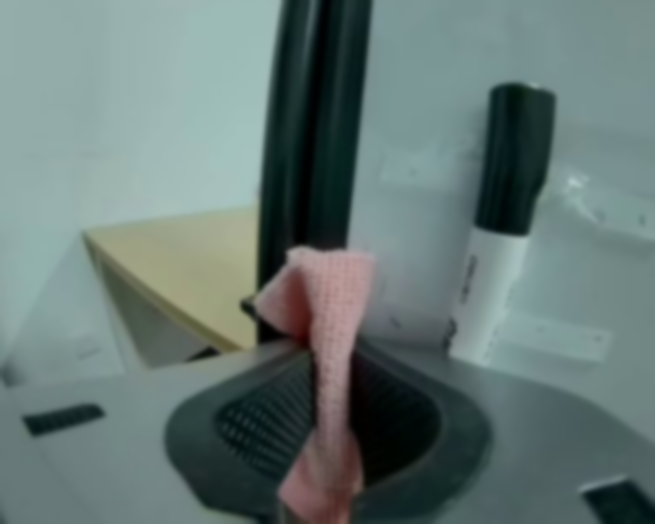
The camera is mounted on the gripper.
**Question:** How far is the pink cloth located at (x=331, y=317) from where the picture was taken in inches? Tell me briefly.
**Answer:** Estimated at 3.9 inches.

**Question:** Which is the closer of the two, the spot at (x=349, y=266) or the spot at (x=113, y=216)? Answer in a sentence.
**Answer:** I'd say the spot at (x=349, y=266).

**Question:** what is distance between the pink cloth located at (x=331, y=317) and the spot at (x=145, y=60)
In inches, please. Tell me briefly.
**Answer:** About 39.2 inches.

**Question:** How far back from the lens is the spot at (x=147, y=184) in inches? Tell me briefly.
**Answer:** 29.2 inches or so.

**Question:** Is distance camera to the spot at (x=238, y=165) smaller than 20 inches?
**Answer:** no

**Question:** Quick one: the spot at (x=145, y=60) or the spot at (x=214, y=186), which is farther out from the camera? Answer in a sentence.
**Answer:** That's the spot at (x=214, y=186).

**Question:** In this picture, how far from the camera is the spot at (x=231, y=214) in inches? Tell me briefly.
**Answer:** Roughly 38.4 inches.

